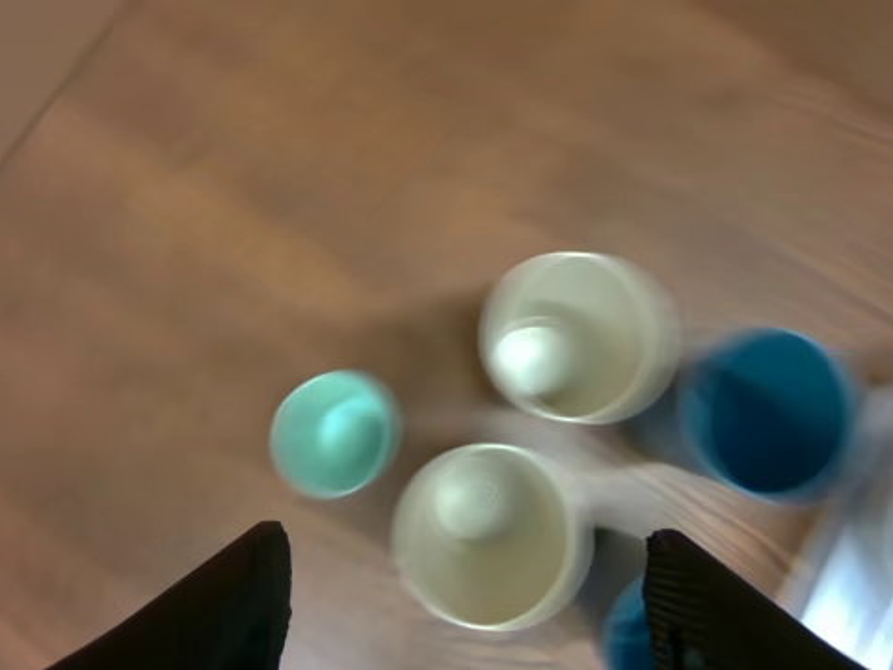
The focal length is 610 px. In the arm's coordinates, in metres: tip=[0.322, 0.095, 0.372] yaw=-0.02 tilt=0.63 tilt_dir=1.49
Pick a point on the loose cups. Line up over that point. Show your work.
Loose cups: pixel (573, 335)
Spot straight below the gripper: (451, 464)
Offset right in the image: about 0.090 m
Offset up in the image: about 0.096 m
Image right, in the arm's axes = (cos(yaw), sin(yaw)) = (cos(-0.02), sin(-0.02)) = (1.000, -0.020)
Image up, in the arm's axes = (-sin(yaw), cos(yaw)) = (0.020, 1.000)
Move = offset right * image right + offset up * image up = 0.090 * (1.000, -0.020) + 0.096 * (0.020, 1.000) = (0.092, 0.094) m
Goal = tip + move = (0.322, 0.095) + (0.092, 0.094) = (0.414, 0.189) m
Length of the move = sqrt(0.092^2 + 0.094^2) = 0.132 m
Lined up before the move (within 0.02 m)? 0.132 >= 0.02, so no
